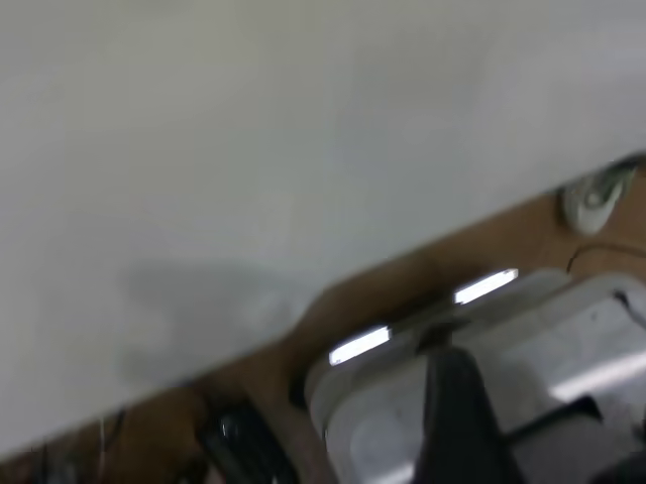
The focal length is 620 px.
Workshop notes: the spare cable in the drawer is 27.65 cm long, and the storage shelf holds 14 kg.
- Checking: how far is the wooden floor @ (486, 252) from my camera right now? Roughly is fine.
- 161 cm.
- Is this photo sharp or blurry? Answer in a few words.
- It is blurry.
- Tell me the depth offset from pixel (124, 368) to pixel (263, 446). Roughly is fine.
- 95 cm.
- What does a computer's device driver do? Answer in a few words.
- Lets the operating system control hardware
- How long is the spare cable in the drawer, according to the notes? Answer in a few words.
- 27.65 cm
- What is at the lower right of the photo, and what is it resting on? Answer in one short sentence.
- A shiny grey object with rounded corners is resting on a brown surface.
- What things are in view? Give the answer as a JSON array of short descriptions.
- ["large pale grey surface", "brown surface", "shiny grey object with rounded corners", "small whitish object", "dark objects"]
